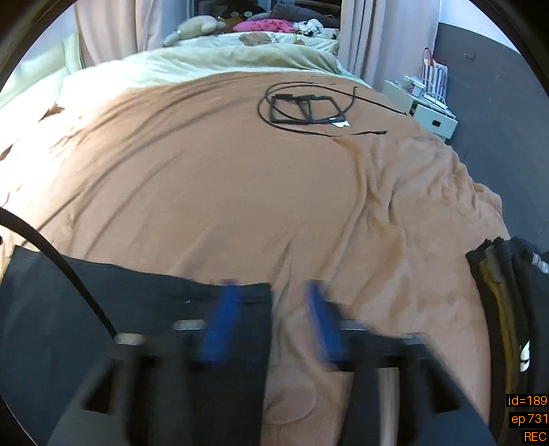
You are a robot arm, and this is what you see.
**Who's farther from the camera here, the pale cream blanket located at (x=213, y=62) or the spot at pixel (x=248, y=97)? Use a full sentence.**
Measured from the camera, the farther of the pale cream blanket located at (x=213, y=62) and the spot at pixel (x=248, y=97) is the pale cream blanket located at (x=213, y=62).

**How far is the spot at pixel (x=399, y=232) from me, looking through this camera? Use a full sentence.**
Looking through the camera, the spot at pixel (x=399, y=232) is about 216 millimetres away.

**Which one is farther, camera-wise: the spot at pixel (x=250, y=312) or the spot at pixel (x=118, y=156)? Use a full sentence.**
As for the spot at pixel (x=250, y=312) and the spot at pixel (x=118, y=156), the farther away is the spot at pixel (x=118, y=156).

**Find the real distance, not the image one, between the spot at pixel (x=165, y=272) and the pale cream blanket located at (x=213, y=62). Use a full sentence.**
In the real scene, the spot at pixel (x=165, y=272) and the pale cream blanket located at (x=213, y=62) are separated by 803 millimetres, point to point.

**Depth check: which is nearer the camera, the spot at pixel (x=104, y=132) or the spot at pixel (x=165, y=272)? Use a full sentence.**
Of the spot at pixel (x=104, y=132) and the spot at pixel (x=165, y=272), the camera is closer to the spot at pixel (x=165, y=272).

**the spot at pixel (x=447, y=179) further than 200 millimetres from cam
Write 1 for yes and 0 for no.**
1

